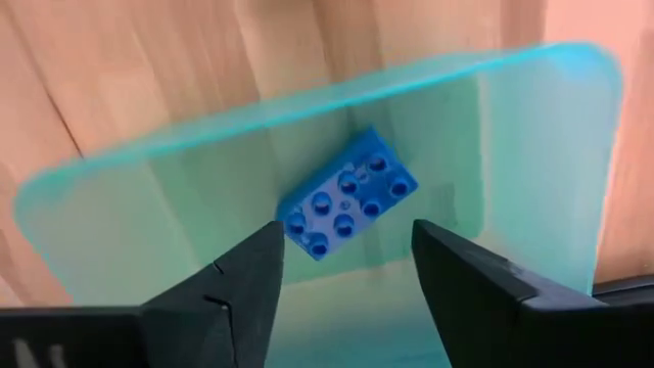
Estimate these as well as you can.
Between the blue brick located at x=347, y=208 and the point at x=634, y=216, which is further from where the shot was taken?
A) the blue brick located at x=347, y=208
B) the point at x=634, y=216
B
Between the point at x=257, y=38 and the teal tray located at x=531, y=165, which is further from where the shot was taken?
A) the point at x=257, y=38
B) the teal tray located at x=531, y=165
B
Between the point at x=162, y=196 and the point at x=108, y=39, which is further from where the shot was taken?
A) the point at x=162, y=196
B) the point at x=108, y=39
A
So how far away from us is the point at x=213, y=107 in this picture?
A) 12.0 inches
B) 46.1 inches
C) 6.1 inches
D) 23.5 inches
C
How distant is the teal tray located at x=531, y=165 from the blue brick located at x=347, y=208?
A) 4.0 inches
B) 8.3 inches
A
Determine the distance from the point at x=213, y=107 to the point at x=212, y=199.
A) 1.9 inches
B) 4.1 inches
A
